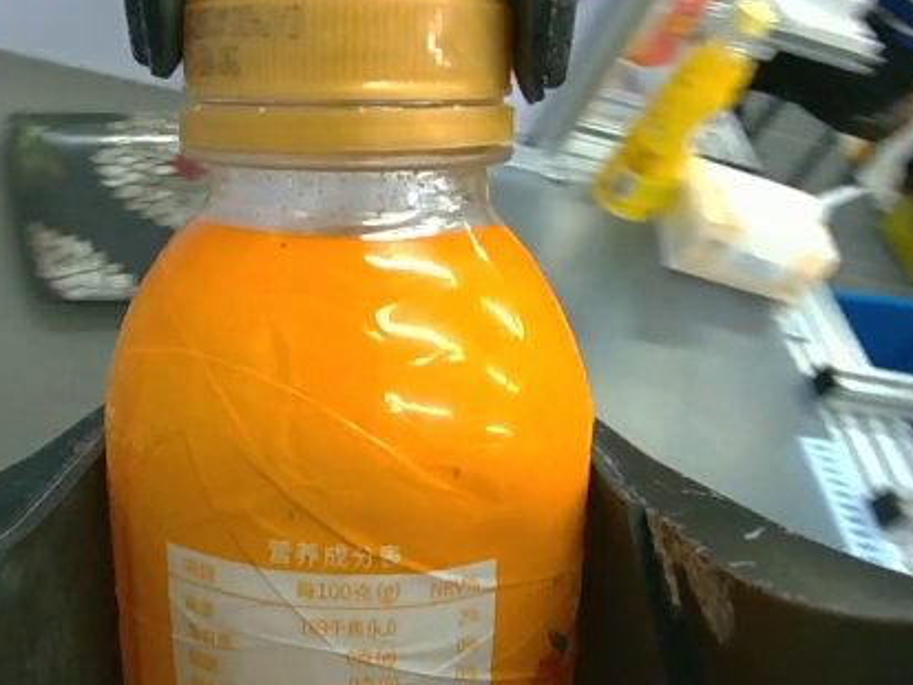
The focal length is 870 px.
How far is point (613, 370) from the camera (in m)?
0.709
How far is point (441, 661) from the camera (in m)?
0.090
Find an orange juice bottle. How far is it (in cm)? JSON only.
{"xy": [350, 407], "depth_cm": 8.5}
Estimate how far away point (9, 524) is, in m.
0.088
